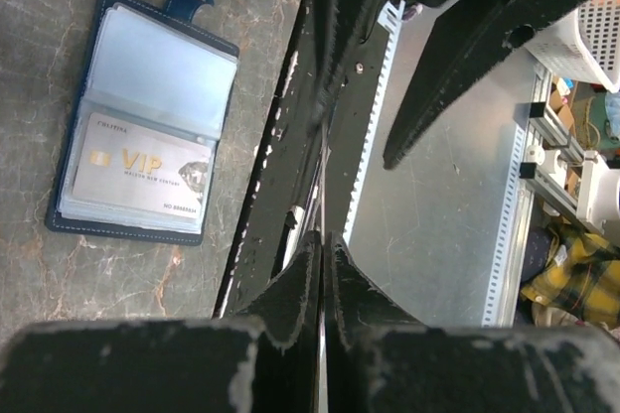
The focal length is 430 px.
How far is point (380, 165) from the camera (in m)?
0.474
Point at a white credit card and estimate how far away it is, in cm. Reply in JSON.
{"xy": [143, 169], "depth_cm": 28.6}
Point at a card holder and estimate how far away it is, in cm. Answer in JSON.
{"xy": [152, 97], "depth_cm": 28.9}
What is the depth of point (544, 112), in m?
0.743
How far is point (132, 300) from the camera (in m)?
0.297
